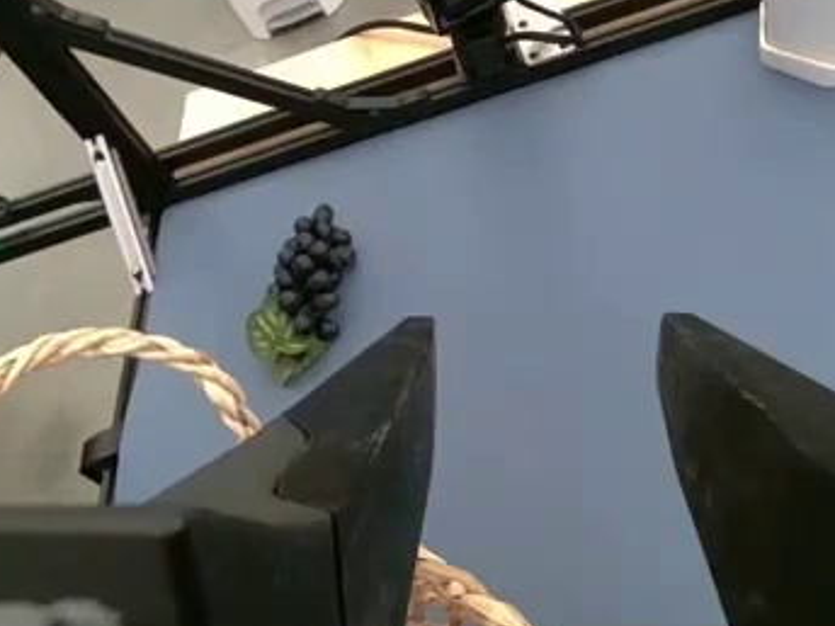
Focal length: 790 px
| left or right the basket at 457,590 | Left |
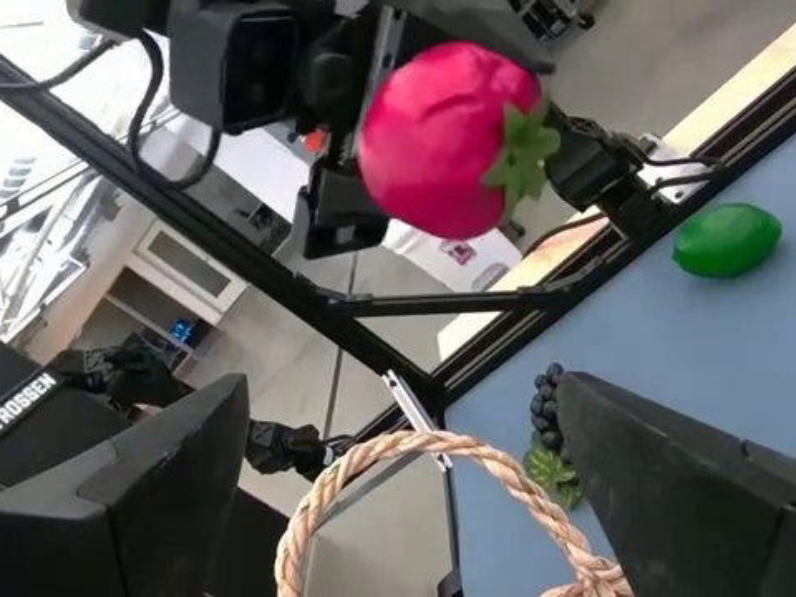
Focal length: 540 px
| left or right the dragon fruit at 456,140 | Right |
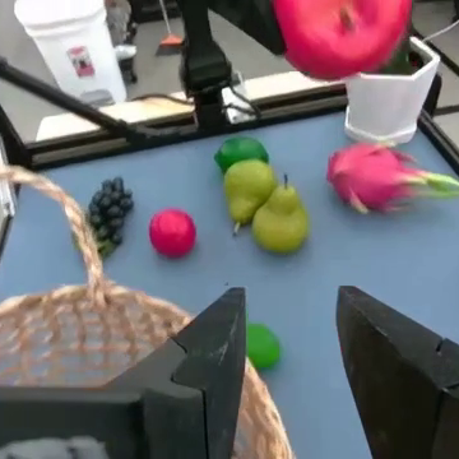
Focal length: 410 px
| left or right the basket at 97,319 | Left |
